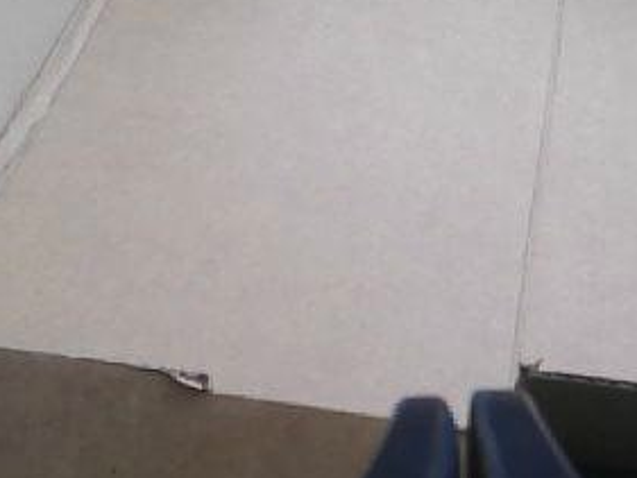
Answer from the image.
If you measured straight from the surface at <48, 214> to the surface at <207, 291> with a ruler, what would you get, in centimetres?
It's about 6.1 cm.
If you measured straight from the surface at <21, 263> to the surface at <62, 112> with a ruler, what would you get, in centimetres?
It's about 6.5 cm.
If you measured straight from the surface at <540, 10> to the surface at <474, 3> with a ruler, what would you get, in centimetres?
It's about 2.5 cm.
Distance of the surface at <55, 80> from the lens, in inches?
I'd estimate 15.9 in.
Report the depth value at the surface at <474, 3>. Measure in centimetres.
About 41.7 cm from the camera.
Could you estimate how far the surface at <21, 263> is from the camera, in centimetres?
Roughly 35.3 cm.
